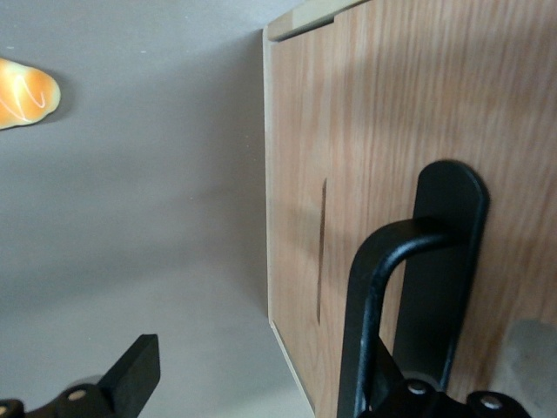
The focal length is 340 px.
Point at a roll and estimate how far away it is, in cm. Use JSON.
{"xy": [25, 91], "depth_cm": 25.5}
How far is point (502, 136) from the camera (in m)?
0.102
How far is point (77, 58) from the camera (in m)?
0.280
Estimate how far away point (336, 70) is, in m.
0.197
